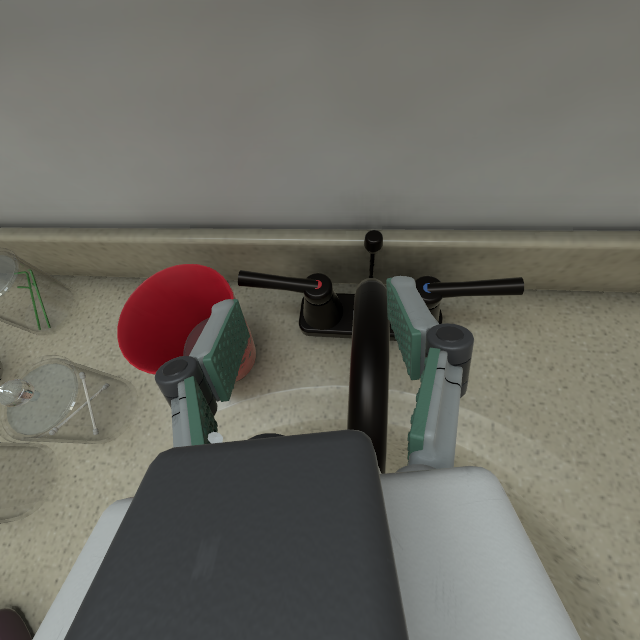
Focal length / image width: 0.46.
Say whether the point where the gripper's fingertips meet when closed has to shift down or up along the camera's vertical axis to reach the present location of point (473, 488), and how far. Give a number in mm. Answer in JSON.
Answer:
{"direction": "down", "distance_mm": 31}

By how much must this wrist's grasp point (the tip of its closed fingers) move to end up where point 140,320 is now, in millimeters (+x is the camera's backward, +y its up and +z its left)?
(-119, -2, 158)

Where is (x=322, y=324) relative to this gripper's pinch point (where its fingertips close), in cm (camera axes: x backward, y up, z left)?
(-17.7, -0.7, -0.6)

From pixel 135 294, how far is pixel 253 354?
127 mm

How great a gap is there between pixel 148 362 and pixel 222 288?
0.089m

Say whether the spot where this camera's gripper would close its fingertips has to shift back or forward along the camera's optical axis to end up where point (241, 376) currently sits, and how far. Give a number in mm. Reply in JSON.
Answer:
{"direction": "forward", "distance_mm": 182}

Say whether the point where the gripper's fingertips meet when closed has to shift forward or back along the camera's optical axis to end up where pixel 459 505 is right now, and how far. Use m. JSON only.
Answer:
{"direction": "back", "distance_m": 0.107}

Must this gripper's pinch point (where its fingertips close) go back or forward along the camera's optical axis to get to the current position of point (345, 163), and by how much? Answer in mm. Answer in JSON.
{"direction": "forward", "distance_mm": 88}

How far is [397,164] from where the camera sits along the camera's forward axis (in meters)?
0.242

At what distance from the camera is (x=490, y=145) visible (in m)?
0.221

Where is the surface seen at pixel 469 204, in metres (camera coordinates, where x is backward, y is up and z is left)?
(-0.272, 0.102, -0.132)

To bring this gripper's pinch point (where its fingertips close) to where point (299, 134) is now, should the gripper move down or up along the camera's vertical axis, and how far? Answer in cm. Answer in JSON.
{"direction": "up", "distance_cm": 13.5}

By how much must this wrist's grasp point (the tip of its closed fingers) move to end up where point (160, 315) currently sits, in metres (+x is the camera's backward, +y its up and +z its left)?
(-0.140, 0.003, 0.151)

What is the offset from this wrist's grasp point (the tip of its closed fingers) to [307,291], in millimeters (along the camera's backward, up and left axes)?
(-138, 26, 9)

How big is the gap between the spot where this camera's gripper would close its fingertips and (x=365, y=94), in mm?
151

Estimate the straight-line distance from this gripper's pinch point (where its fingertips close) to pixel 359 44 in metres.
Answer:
0.156

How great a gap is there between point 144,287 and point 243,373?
12.9 cm

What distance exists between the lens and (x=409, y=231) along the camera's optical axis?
11.97 inches

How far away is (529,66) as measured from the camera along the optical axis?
0.576ft

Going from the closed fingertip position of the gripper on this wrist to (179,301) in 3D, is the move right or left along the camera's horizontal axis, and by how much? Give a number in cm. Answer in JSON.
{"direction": "left", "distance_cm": 13.6}
